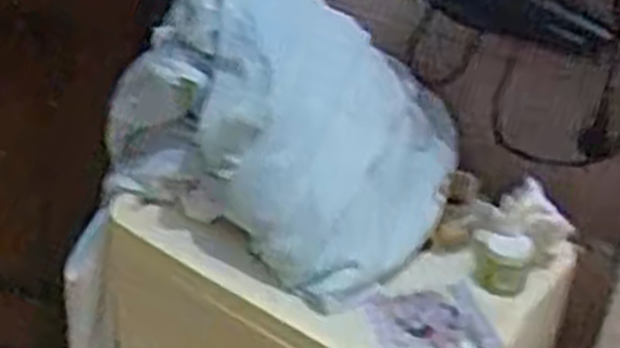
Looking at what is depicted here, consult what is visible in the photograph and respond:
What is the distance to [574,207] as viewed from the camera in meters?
1.279

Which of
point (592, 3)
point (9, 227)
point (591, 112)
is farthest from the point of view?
point (9, 227)

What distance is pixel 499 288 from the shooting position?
1163mm

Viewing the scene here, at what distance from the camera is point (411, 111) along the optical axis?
4.053 feet

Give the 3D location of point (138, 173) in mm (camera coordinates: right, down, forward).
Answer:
(-213, -1, 1263)

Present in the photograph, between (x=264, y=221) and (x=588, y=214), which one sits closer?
(x=264, y=221)

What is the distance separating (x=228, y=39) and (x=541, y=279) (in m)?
0.451

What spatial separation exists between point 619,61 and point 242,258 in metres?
0.484

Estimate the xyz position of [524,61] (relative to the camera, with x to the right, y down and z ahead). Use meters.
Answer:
(0.252, -0.132, 1.190)

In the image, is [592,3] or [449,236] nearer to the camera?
[592,3]

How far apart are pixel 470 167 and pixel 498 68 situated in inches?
5.43

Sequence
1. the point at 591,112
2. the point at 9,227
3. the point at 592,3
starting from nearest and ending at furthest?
the point at 592,3, the point at 591,112, the point at 9,227

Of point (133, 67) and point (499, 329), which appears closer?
point (499, 329)

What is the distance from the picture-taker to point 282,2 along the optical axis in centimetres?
118.6

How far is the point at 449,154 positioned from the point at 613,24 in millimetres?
272

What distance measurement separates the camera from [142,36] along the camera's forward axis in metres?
1.290

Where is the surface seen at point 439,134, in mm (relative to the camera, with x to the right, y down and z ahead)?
(161, -49, 1265)

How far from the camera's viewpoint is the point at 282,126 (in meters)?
1.131

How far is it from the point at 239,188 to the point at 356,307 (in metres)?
0.189

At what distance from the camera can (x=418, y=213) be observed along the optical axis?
3.932 feet

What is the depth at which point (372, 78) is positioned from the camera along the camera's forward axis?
3.979 feet

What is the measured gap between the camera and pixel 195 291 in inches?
46.82

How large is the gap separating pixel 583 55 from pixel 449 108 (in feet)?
0.618
